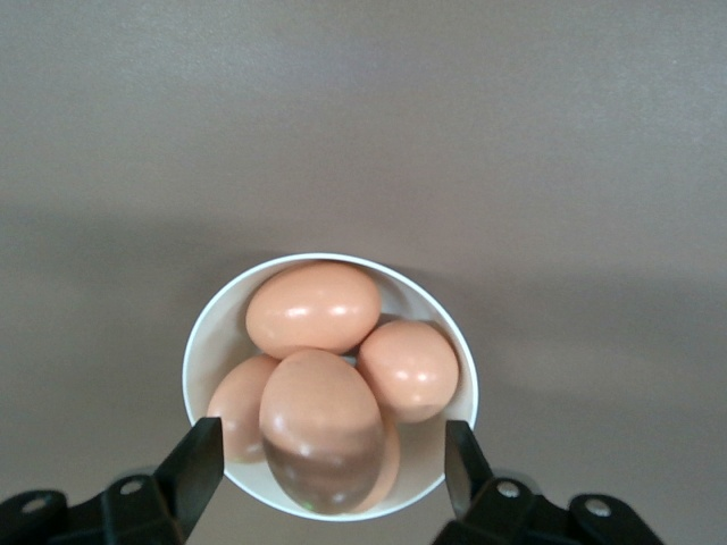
Suppose you drive the end effector forward by 2in. Would you still come up short of the bowl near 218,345?
no
How much lateral travel brings the tool tip in line with the bowl?
left: 2.1in
what in-plane offset gets the end effector aligned with the small tan-orange oval egg near 322,305 in the wrist cam view
left: 0.3in, up: 1.8in
Determine the vertical component, in the gripper camera image, of the bowl's offset from the gripper's pointing line.
up: 1.0in
What is the forward (approach-axis) distance from the jaw tips to the small tan-orange oval egg near 322,305?
approx. 0.7in
